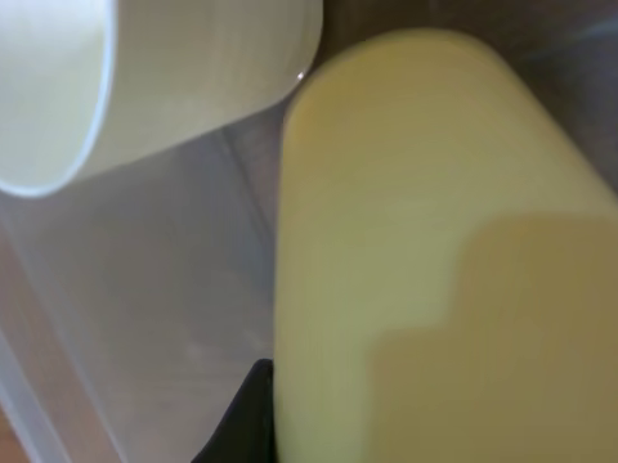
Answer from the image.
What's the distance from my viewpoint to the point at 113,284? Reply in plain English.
Looks like 8.9 in.
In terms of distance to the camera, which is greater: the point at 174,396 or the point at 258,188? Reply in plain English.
The point at 174,396 sits farther back.
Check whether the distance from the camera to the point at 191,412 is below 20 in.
Yes
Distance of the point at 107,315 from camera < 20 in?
Yes
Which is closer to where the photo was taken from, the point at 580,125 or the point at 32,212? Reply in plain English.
Pretty sure it's the point at 580,125.
